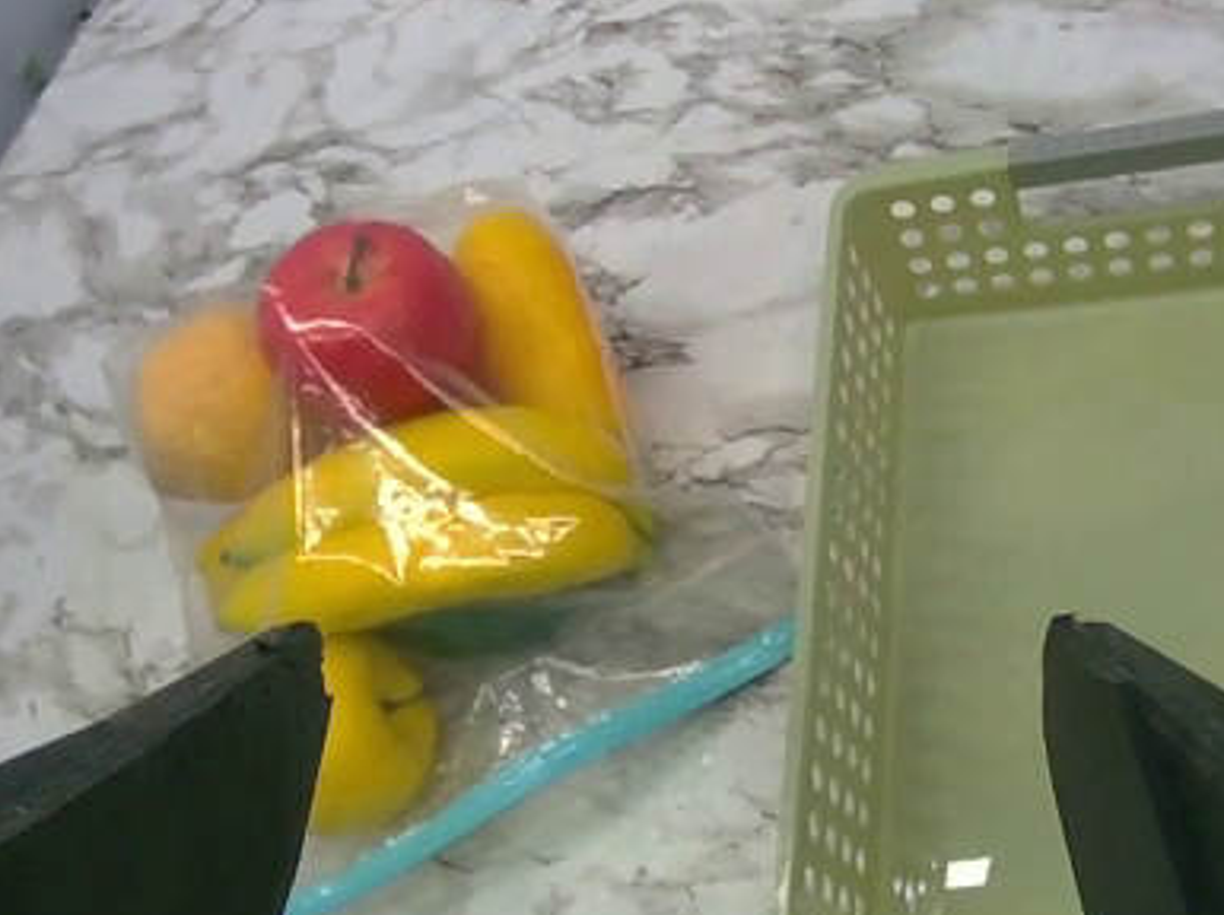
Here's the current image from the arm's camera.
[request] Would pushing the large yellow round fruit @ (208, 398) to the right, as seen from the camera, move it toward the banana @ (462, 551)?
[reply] yes
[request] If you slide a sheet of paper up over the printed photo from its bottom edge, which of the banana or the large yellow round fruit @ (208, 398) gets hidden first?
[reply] the banana
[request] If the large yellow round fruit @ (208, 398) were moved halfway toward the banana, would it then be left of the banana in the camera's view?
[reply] yes
